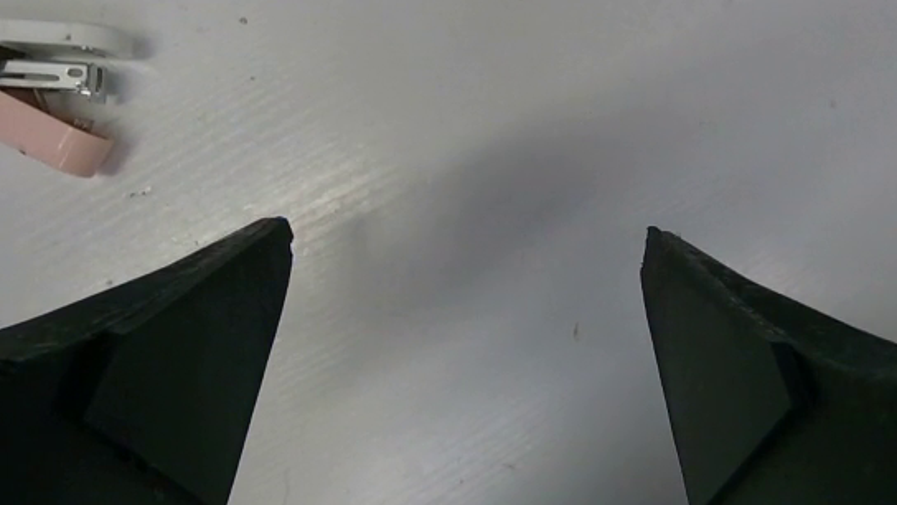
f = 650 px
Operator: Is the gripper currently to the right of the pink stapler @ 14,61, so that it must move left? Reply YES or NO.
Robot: YES.
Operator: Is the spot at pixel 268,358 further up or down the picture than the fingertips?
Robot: Down.
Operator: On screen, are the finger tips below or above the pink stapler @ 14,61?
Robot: Below.
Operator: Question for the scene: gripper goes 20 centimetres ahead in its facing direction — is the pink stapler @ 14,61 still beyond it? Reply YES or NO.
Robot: NO.
